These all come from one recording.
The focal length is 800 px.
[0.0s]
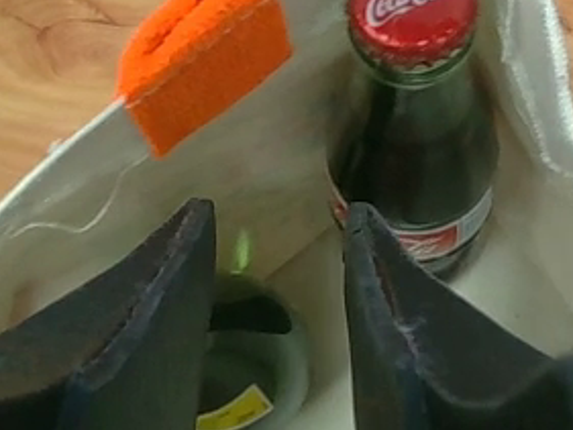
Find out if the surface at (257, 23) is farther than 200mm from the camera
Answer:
No
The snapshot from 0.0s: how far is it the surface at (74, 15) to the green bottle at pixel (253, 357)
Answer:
262mm
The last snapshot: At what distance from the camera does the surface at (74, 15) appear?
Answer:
449mm
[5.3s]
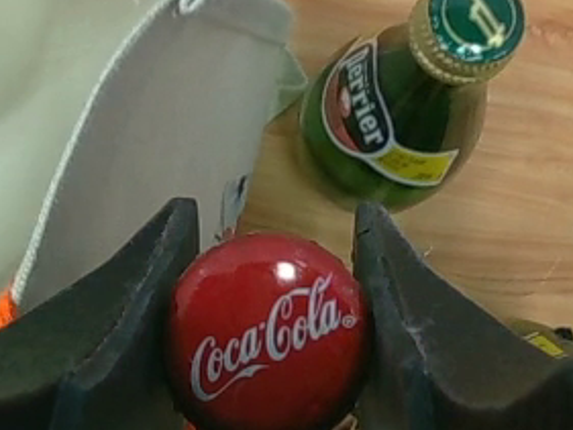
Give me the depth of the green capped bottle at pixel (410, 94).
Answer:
227mm
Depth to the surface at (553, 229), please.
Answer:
376mm
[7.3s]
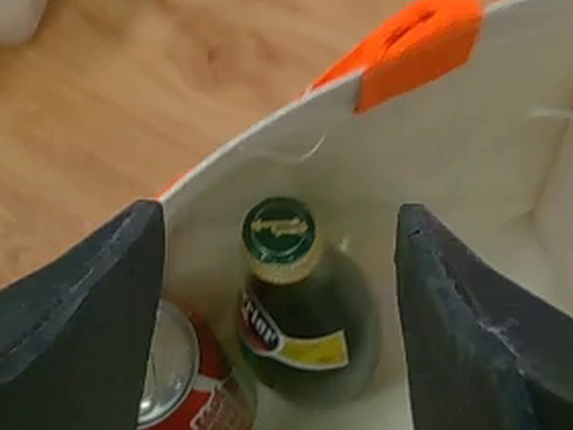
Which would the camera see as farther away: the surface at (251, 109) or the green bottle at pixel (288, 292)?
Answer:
The surface at (251, 109)
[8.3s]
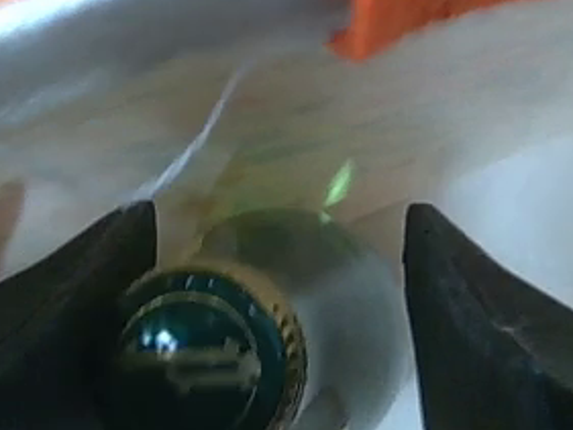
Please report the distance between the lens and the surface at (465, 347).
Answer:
98mm
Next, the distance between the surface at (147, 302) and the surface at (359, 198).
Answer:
169mm
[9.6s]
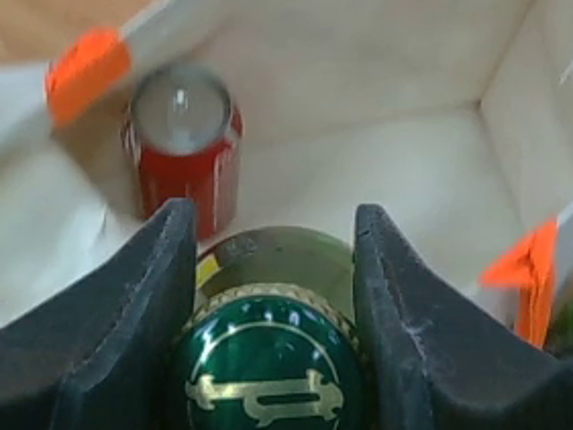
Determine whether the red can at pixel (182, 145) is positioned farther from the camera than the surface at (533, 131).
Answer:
No
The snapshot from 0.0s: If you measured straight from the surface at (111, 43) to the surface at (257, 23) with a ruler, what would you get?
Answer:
303mm
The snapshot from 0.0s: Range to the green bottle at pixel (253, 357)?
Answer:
276mm
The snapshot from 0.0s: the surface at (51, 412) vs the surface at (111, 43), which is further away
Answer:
The surface at (111, 43)
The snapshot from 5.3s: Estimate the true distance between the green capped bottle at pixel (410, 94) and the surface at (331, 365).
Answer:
136mm
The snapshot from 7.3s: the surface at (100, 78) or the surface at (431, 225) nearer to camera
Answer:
The surface at (431, 225)
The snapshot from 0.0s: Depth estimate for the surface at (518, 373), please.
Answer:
75mm
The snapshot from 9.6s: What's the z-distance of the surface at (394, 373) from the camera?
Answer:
86mm
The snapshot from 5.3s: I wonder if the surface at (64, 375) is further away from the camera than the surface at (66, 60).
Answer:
No
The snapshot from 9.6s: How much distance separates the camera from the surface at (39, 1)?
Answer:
570mm
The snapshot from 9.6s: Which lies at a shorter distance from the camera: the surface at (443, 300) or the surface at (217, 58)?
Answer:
The surface at (443, 300)
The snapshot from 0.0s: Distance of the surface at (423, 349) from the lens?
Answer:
83mm
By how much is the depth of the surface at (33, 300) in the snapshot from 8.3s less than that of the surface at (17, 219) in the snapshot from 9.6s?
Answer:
243mm
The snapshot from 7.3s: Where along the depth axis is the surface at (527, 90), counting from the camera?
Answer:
289mm
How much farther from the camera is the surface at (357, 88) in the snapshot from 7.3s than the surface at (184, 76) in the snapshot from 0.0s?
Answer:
93mm
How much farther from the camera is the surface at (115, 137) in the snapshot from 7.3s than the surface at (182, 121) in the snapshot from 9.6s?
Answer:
142mm
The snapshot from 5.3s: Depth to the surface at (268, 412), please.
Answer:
105mm
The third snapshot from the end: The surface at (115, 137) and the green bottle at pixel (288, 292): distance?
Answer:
251mm
